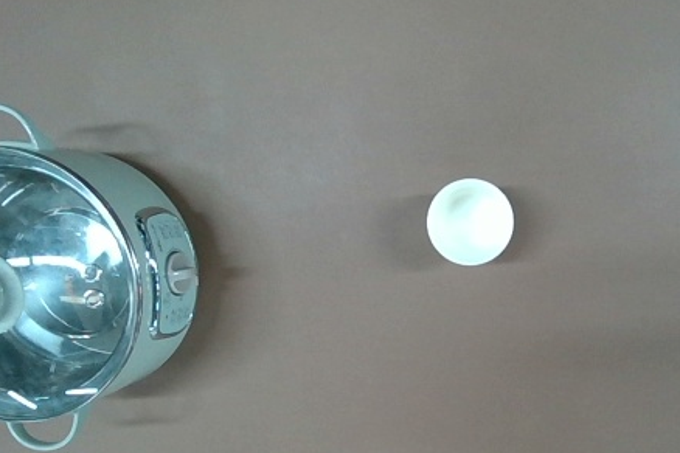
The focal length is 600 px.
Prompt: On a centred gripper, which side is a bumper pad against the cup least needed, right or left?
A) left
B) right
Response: A

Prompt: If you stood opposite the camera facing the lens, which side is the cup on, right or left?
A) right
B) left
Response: B

